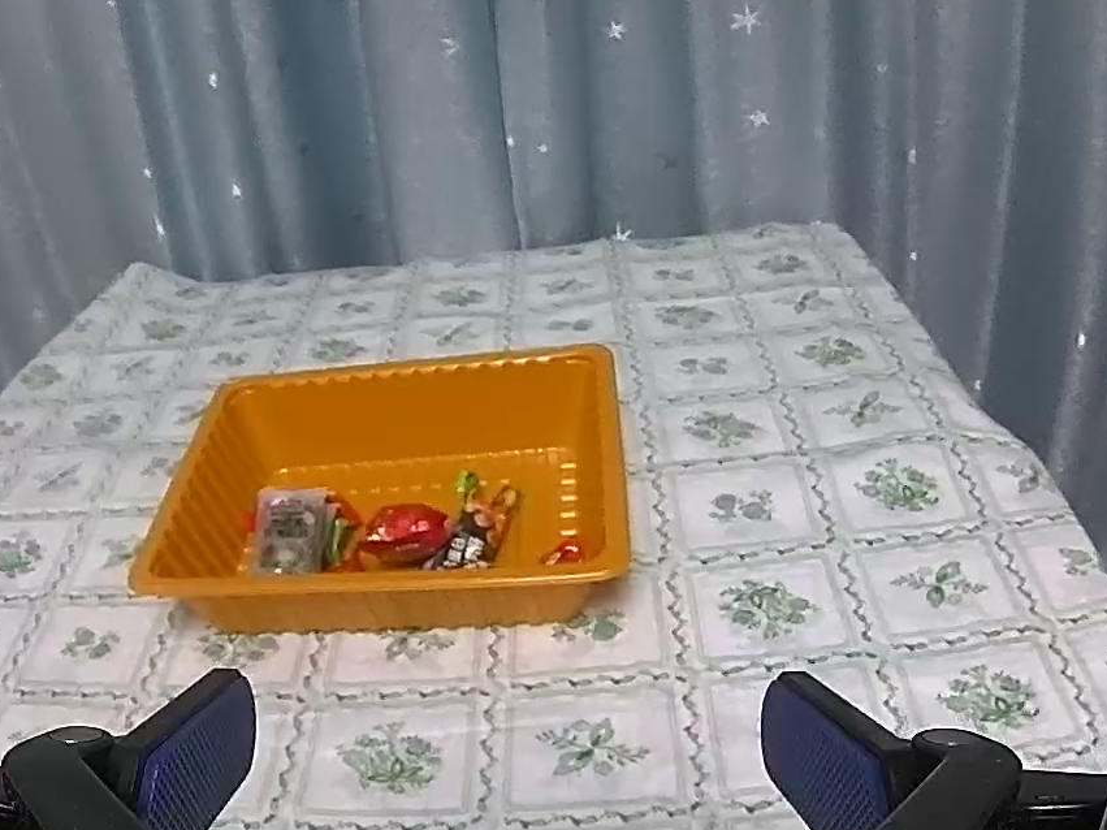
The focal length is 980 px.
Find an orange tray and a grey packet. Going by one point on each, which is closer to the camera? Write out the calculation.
Orange tray: at (380, 406), depth: about 65.8 cm
Grey packet: at (289, 530), depth: about 56.6 cm
Compare the depths: 56.6 < 65.8
Closer to the camera: grey packet
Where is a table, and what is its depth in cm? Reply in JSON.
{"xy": [877, 593], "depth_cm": 51.5}
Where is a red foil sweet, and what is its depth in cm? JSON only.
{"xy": [409, 530], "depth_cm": 55.8}
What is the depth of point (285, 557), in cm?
55.6
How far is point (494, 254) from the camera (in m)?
0.980
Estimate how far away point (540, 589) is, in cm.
50.7
